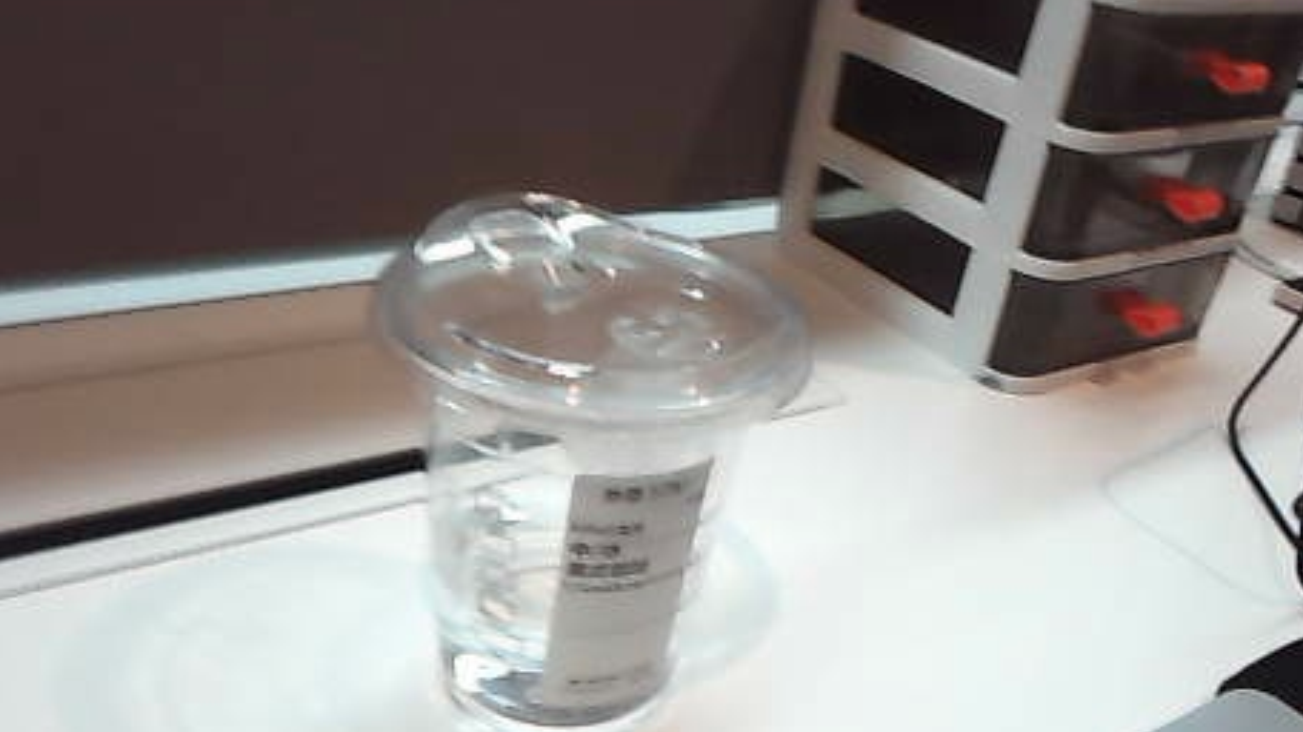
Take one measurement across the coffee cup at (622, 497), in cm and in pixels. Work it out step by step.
True size ≈ 12.5 cm
Edges: (572, 202), (657, 704)
Size in pixels = sqrt((657 - 572)^2 + (704 - 202)^2) = 509 px
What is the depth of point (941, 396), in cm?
51.2
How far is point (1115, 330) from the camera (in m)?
0.537
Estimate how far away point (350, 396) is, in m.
0.447
